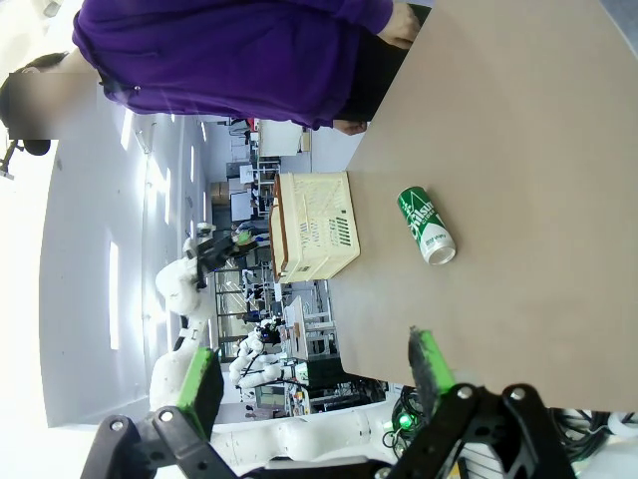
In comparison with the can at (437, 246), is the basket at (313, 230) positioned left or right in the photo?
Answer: Left
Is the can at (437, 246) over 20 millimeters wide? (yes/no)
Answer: Yes
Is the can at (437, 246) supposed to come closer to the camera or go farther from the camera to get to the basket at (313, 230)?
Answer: Farther
